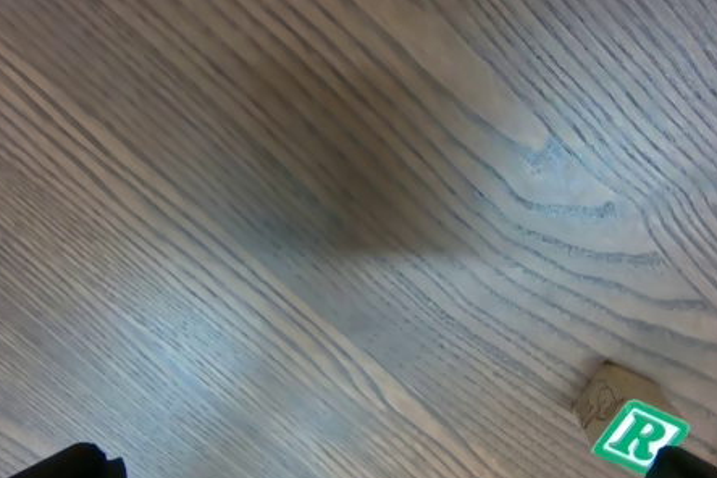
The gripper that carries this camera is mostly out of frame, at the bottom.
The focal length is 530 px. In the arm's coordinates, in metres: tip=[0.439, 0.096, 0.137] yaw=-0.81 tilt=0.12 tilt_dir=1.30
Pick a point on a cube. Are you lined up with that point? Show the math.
Cube: at (630, 420)
Where the gripper would land: (384, 254)
Error right in the image ≈ 0.103 m
Error up in the image ≈ -0.058 m
Image right, in the arm's axes = (cos(yaw), sin(yaw)) = (cos(-0.81), sin(-0.81)) = (0.689, -0.724)
Image up, in the arm's axes = (-sin(yaw), cos(yaw)) = (0.724, 0.689)
Move = error right · image right + error up · image up = 0.103 · (0.689, -0.724) + (-0.058) · (0.724, 0.689) = (0.029, -0.115) m
Target = tip + move = (0.439, 0.096) + (0.029, -0.115) = (0.468, -0.019) m
Length of the move = √(0.029² + (-0.115)²) = 0.119 m
Lined up (within 0.02 m)? 0.119 ≥ 0.02, so no
